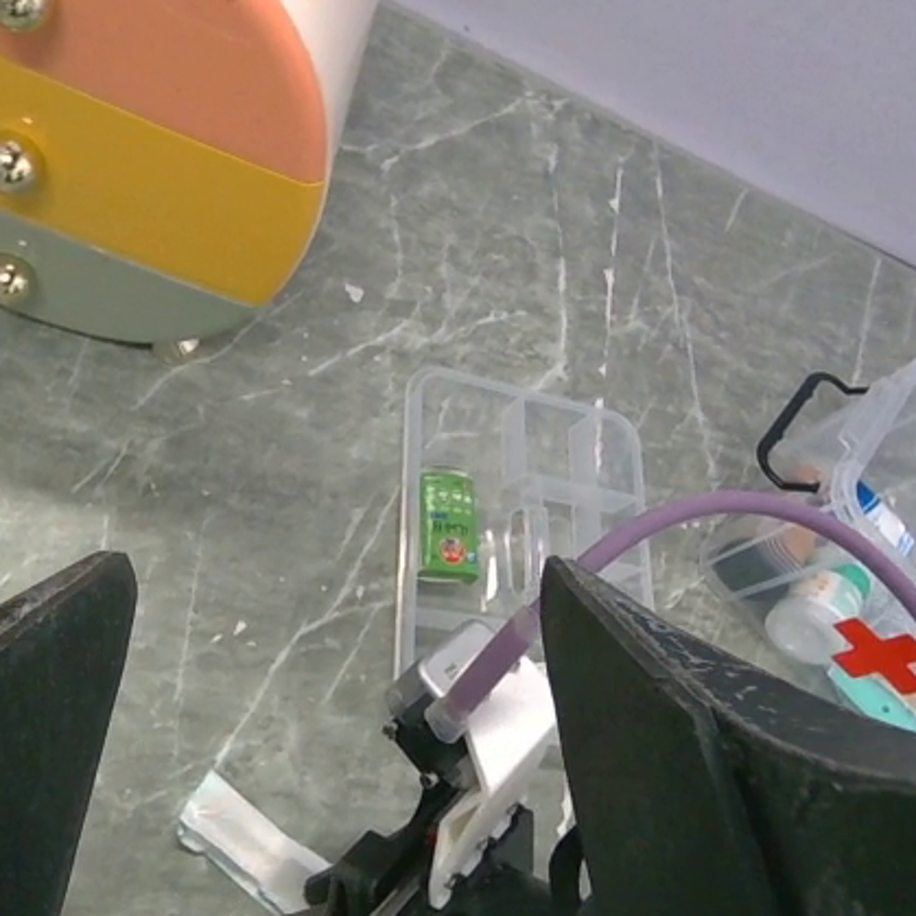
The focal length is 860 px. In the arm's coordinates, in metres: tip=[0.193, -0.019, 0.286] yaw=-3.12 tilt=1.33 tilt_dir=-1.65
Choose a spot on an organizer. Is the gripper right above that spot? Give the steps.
Organizer: at (554, 466)
Where the gripper would land: (141, 760)
Offset right in the image ≈ 0.227 m
Offset up in the image ≈ 0.185 m
Image right, in the arm's axes = (cos(yaw), sin(yaw)) = (cos(-3.12), sin(-3.12)) = (-1.000, -0.022)
Image up, in the arm's axes = (-sin(yaw), cos(yaw)) = (0.022, -1.000)
Move = offset right · image right + offset up · image up = 0.227 · (-1.000, -0.022) + 0.185 · (0.022, -1.000) = (-0.223, -0.190) m
New position = tip + move = (0.193, -0.019) + (-0.223, -0.190) = (-0.030, -0.209) m
Length of the move = √((-0.223)² + (-0.190)²) = 0.293 m
Lined up (within 0.02 m)? 0.293 ≥ 0.02, so no
